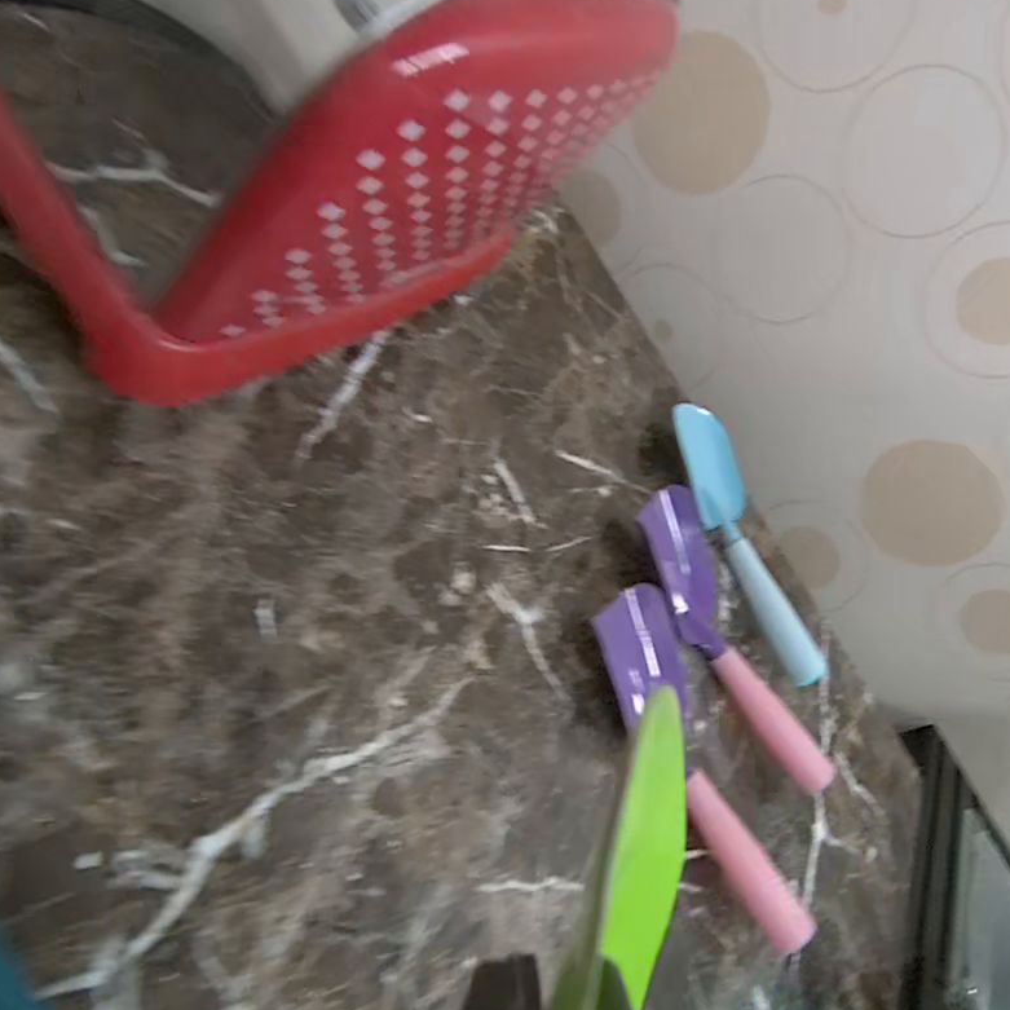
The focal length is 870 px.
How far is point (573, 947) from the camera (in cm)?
9.2
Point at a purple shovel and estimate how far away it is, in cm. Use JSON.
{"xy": [669, 521], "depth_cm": 53.8}
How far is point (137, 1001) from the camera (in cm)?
26.7
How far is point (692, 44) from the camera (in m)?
0.630
